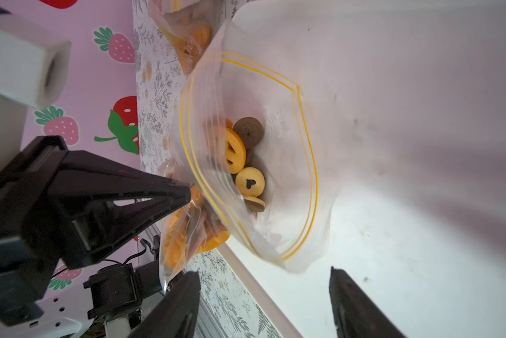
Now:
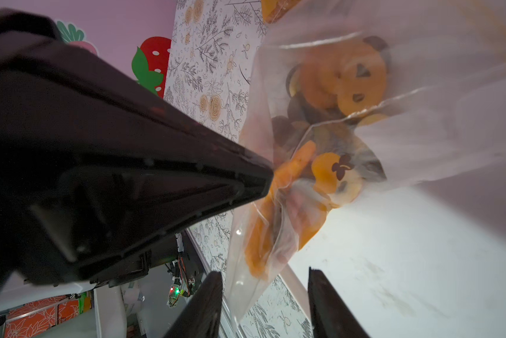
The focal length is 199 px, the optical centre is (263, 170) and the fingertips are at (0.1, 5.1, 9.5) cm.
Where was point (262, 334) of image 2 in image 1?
[236, 328]
